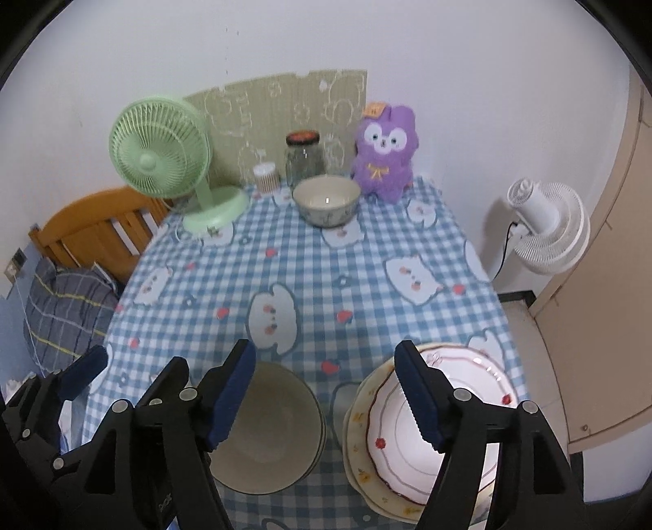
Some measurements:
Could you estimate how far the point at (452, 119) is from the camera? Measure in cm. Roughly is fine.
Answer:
Close to 47cm.
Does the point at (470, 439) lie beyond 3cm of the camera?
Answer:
yep
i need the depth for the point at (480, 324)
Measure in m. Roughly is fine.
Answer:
Maybe 0.32m.
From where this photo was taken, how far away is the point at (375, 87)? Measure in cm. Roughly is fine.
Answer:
Estimated at 42cm.
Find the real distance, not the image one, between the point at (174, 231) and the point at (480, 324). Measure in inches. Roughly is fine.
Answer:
approx 25in
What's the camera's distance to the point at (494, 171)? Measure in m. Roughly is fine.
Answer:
The point at (494, 171) sits about 0.57m away.
